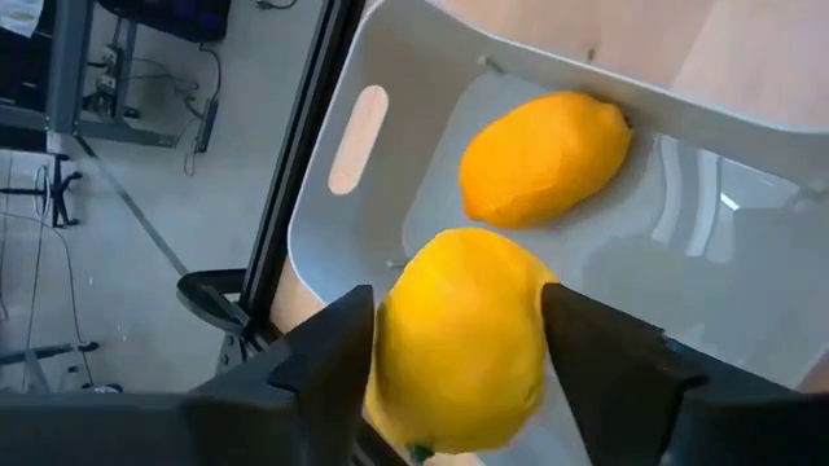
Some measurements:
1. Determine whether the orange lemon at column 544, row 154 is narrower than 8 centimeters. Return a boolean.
true
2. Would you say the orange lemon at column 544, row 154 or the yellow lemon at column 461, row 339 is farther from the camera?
the orange lemon
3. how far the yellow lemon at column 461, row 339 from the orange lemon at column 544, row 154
about 10.5 centimeters
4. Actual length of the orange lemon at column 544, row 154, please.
about 7.9 centimeters
